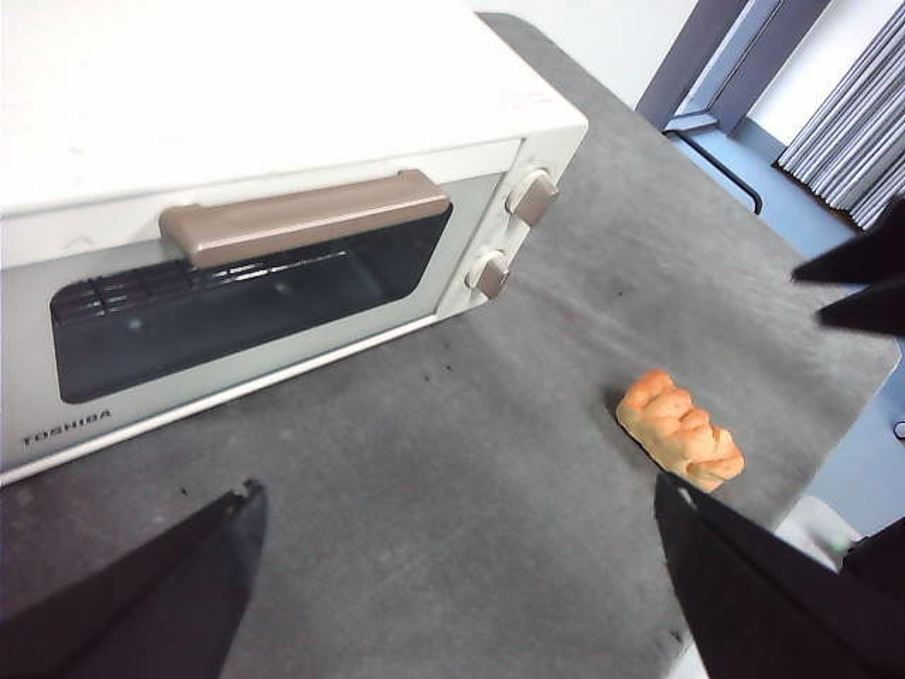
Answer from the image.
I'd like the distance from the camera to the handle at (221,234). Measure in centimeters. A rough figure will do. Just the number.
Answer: 25
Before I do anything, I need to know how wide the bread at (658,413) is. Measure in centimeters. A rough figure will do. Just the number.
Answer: 6
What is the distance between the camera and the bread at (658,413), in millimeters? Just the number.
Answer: 524
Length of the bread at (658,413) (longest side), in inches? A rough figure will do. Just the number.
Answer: 4
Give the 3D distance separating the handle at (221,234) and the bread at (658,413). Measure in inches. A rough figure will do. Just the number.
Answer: 15
